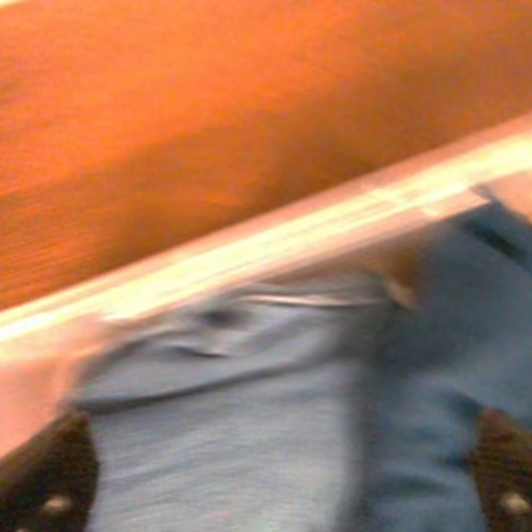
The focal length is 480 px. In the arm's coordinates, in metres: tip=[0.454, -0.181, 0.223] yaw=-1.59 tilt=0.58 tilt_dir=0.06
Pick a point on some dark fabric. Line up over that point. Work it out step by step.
Dark fabric: pixel (516, 345)
Going straight down, the gripper lands at: (301, 370)
Offset right in the picture ≈ 0.098 m
Offset up in the picture ≈ 0.015 m
Picture right, in the arm's axes = (cos(yaw), sin(yaw)) = (cos(-1.59), sin(-1.59)) = (-0.019, -1.000)
Picture up, in the arm's axes = (-sin(yaw), cos(yaw)) = (1.000, -0.019)
Move = offset right * picture right + offset up * picture up = 0.098 * (-0.019, -1.000) + 0.015 * (1.000, -0.019) = (0.013, -0.098) m
Target = tip + move = (0.454, -0.181) + (0.013, -0.098) = (0.467, -0.279) m
Distance to move = sqrt(0.013^2 + (-0.098)^2) = 0.099 m
Lined up before moving (within 0.02 m)? 0.099 >= 0.02, so no
